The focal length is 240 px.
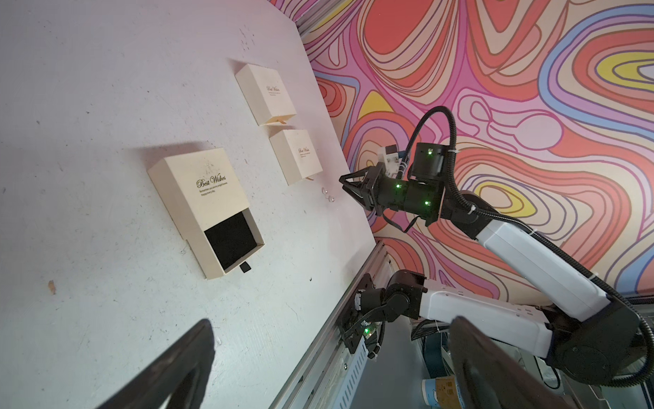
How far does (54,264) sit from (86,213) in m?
0.04

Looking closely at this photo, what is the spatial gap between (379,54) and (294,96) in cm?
31.7

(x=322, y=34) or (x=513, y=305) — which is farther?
(x=322, y=34)

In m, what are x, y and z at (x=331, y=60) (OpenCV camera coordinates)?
(0.015, -0.442, 0.766)

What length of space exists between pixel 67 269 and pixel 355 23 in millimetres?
825

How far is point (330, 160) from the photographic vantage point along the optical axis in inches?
25.19

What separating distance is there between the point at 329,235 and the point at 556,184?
569mm

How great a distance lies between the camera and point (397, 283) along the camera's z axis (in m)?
0.46

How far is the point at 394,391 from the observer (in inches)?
21.95

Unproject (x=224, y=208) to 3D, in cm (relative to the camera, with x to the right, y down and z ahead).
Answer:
(-12.0, 0.4, 27.7)

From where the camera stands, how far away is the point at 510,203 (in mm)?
624

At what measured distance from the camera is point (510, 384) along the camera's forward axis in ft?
0.21

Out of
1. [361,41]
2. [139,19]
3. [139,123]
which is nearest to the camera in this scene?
[139,123]

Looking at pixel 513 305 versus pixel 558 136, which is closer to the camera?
pixel 513 305

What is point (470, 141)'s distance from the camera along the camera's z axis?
2.090ft

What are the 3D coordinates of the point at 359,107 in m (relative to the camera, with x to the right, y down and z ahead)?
(0.106, -0.293, 0.753)

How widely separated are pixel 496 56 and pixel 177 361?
0.79 metres

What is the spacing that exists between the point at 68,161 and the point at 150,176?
0.06 m

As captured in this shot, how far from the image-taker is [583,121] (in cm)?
53.0

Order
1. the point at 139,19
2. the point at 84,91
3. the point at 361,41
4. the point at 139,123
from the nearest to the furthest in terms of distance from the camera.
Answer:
the point at 84,91, the point at 139,123, the point at 139,19, the point at 361,41

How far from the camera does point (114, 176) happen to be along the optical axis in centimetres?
22.4

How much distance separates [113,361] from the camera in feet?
0.62

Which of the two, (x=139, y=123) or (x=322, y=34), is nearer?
(x=139, y=123)
